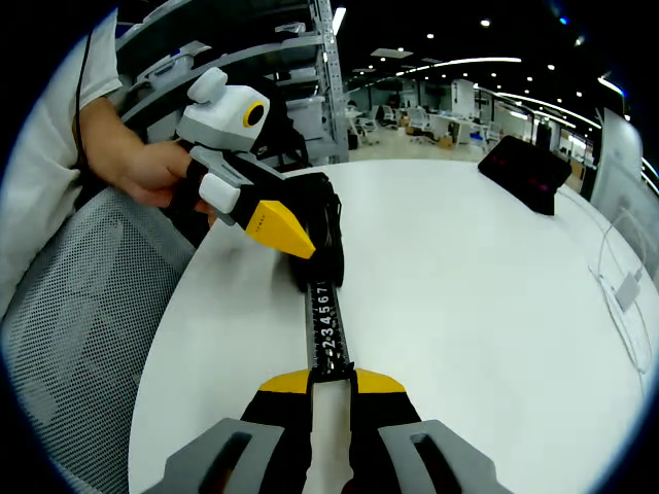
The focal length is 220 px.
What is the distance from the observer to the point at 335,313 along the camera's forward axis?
146 mm

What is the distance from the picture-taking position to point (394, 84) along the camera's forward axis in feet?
13.010

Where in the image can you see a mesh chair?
[72,341]

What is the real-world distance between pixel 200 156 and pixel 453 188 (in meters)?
0.374

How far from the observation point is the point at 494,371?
0.110 meters

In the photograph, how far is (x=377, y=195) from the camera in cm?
31.7

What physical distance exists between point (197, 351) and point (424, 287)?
0.203m

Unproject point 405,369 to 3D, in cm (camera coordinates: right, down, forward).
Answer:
(4.8, 7.2, 12.7)

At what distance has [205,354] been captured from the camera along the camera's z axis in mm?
143

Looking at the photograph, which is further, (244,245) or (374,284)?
(244,245)

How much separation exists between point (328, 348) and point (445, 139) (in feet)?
13.945

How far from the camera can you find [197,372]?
131 millimetres

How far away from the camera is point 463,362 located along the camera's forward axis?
12.1 cm

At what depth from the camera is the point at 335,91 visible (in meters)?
0.678

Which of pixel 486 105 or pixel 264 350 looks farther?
pixel 486 105

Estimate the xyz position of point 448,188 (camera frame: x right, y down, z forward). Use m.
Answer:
(0.201, -0.127, 0.327)

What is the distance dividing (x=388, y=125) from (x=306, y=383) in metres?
5.527

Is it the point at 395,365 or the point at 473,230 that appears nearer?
the point at 395,365
